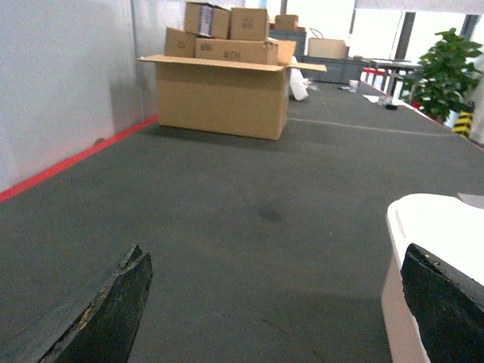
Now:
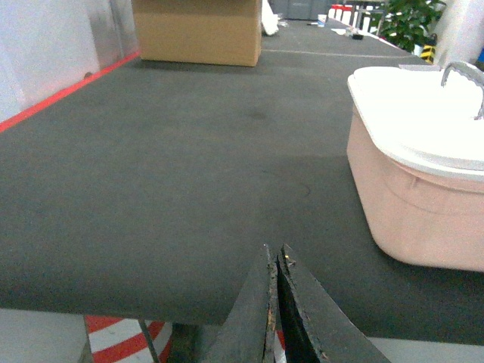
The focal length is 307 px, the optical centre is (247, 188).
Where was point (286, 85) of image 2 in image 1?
[309, 168]
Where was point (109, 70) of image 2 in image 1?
[122, 137]
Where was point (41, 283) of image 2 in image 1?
out of view
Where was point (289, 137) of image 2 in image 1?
[305, 255]
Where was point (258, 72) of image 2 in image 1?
[280, 149]
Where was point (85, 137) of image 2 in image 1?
[58, 235]
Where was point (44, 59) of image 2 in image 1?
[49, 130]
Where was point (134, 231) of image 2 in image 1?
out of view
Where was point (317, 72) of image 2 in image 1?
[346, 151]
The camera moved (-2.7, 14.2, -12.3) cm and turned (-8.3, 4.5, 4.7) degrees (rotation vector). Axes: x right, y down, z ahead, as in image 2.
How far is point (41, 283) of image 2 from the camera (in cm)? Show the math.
Same point in image 1: out of view, so can't triangulate
Depth by eye ≈ 34.2 cm
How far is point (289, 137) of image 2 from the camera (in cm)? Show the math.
Same point in image 1: (305, 255)
Lens distortion: small
Corrected for the turn = (305, 255) rotated by (8.3, -4.5, -4.7) degrees = (283, 205)
Shift in y = 205 - 137 = 68 px
Pixels from centre = 205 - 188 = 17 px
Depth = (focal length · move down - pixels from centre · move ahead) / shift = (307 · 14.2 - 17 · (-12.3)) / 68 = (4359.4 - (-209.1)) / 68 = 4568.5 / 68 = 67.2 cm
